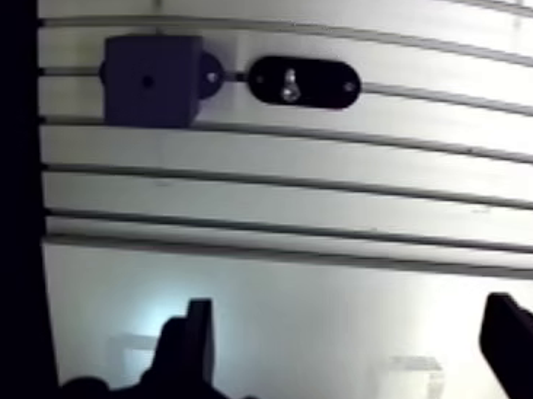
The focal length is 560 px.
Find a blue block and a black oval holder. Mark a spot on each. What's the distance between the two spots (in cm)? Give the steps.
Blue block: at (150, 80), depth ≈ 44.5 cm
Black oval holder: at (303, 82), depth ≈ 49.6 cm
Difference in the image plane ≈ 13.2 cm
Depth difference = 49.6 - 44.5 = 5.1 cm
Straight-line distance = √(difference in the image plane² + depth difference²) = √(13.2² + 5.1²) = 14.2 cm
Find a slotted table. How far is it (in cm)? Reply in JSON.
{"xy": [395, 185], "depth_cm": 54.2}
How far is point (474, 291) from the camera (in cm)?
57.2
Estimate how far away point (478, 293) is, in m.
0.573
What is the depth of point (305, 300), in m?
0.587
